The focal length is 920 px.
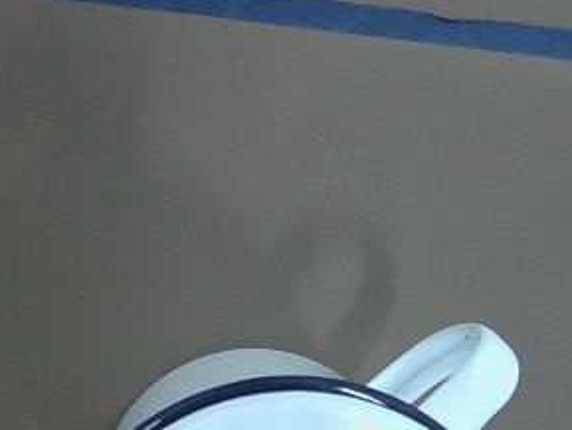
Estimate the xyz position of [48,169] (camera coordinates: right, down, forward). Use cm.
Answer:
(-7.4, -1.4, 28.2)

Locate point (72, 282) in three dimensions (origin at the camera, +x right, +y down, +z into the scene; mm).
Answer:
(-67, 21, 283)

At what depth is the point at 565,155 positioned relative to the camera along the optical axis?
1.000ft

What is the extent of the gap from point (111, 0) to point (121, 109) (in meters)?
0.033

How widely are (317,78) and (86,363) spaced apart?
4.54 inches

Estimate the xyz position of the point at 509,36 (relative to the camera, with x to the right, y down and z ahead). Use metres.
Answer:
(0.070, -0.056, 0.303)

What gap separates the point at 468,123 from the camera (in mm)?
301

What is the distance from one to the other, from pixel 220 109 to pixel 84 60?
0.045 metres

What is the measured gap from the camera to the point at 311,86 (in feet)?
0.965

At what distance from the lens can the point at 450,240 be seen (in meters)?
0.300

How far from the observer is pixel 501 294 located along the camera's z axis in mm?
302

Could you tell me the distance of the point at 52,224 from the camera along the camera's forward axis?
282 mm

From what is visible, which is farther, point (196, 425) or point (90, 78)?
point (90, 78)

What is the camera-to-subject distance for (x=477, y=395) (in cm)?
23.5

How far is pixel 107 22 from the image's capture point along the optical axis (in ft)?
0.936

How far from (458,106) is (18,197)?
141 millimetres

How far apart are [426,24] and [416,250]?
7.1 cm

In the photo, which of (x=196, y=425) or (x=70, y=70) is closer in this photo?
(x=196, y=425)

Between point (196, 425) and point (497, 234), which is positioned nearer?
point (196, 425)

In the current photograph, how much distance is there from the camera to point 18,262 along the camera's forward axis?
28.1 centimetres

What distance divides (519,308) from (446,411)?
8.0 cm
